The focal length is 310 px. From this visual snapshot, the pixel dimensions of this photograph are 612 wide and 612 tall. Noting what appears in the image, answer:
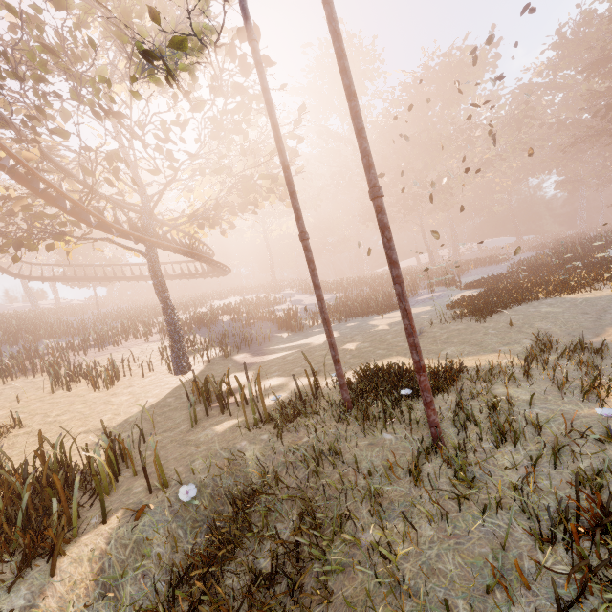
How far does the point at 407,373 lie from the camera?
6.90m

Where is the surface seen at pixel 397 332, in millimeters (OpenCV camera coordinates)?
(3936, 1133, 13188)

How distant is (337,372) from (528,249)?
192ft

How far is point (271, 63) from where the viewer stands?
998 centimetres

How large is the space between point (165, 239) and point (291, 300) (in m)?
18.3

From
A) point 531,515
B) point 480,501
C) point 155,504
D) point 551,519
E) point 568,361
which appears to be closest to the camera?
point 551,519

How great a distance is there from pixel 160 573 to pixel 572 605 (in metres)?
4.87

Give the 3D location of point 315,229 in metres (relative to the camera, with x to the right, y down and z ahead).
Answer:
(1.64, -13.90, 55.25)

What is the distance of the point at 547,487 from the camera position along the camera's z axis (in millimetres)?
3393

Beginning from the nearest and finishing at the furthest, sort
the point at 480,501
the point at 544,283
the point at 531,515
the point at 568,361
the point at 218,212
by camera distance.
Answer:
the point at 531,515 < the point at 480,501 < the point at 568,361 < the point at 544,283 < the point at 218,212

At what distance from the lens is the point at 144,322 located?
82.7 ft

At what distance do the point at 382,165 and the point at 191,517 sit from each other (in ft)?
168

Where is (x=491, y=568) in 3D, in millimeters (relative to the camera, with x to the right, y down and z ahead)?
(1571, 2217, 2584)

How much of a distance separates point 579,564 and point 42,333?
1438 inches

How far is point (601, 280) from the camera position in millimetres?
12359

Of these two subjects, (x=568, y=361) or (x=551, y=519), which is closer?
(x=551, y=519)

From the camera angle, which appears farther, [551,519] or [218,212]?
[218,212]

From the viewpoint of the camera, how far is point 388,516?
11.9 ft

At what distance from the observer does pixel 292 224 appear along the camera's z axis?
183 feet

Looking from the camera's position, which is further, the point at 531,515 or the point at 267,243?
the point at 267,243

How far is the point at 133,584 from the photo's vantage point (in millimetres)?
4211

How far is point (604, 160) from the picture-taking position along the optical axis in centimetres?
4953

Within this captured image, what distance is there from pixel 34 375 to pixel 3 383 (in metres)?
1.28
